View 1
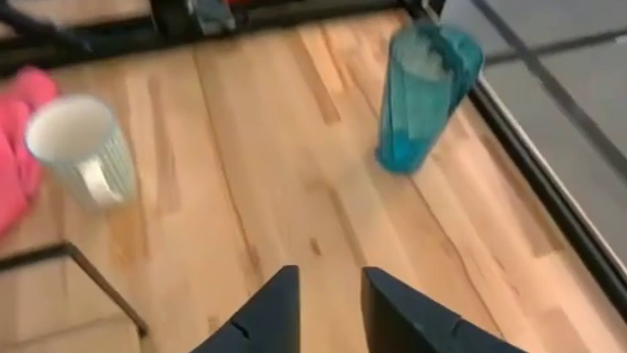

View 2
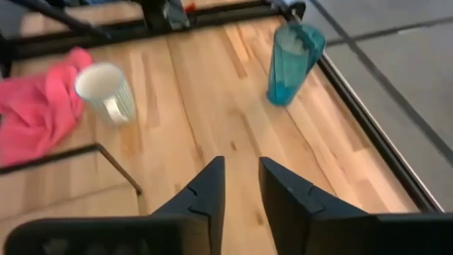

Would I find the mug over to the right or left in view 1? left
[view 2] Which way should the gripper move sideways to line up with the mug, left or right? left
